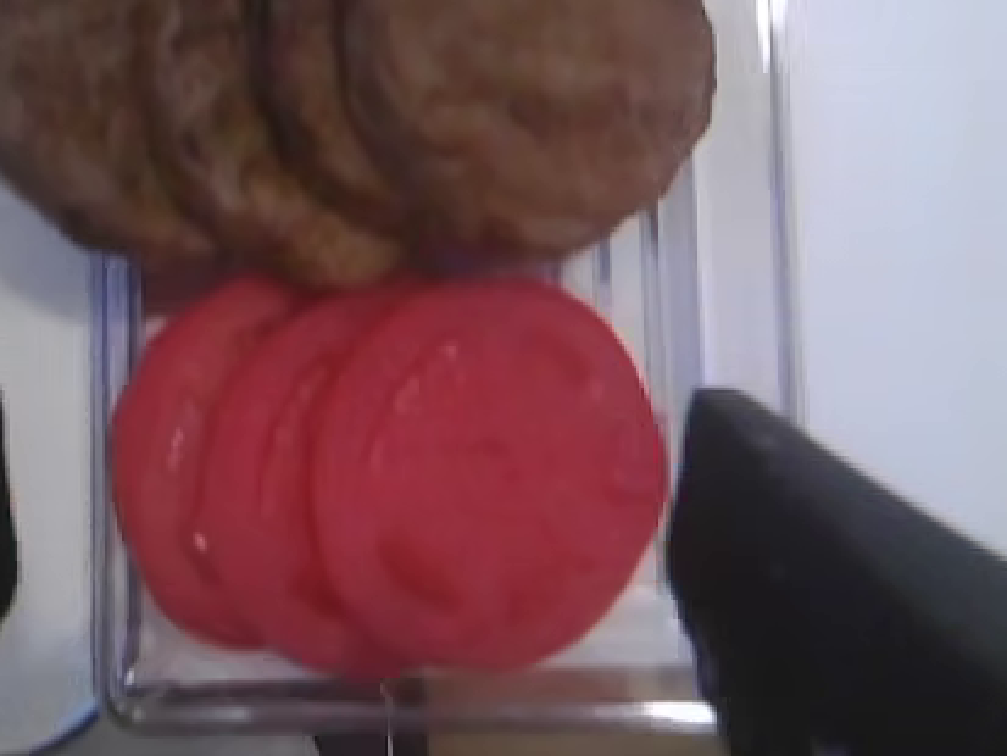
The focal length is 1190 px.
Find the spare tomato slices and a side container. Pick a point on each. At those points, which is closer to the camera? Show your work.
Spare tomato slices: pixel (403, 464), depth ~ 22.8 cm
Side container: pixel (732, 52), depth ~ 26.9 cm
Comparison: 22.8 < 26.9
Closer to the camera: spare tomato slices
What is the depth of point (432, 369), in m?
0.235
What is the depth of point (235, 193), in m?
0.217
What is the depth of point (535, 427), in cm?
24.4
